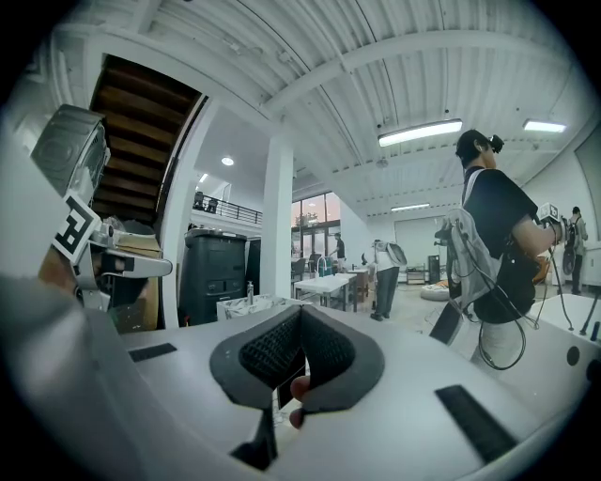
Input: farther from camera: point (390, 268) or point (427, 201)?
Output: Point (427, 201).
Input: how far away is point (398, 230) from the camera in this shot
Output: 4.89m.
Input: Depth of point (321, 291) from the viewer?
Output: 1.50m.
Input: Camera-to-point (369, 123) range?
Output: 1.60m.
Input: How far does point (409, 319) lie from the point of view of this shot?
Output: 1.85m.
Input: Give me the range from the camera to point (312, 161).
Output: 2.29m.
